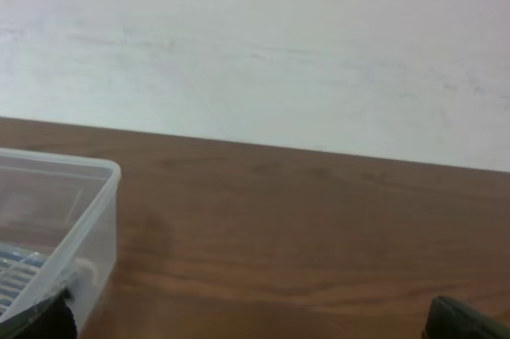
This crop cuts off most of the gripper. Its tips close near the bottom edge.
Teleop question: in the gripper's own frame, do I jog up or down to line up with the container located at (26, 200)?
Down.
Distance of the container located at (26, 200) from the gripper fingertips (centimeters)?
31.4 centimetres.
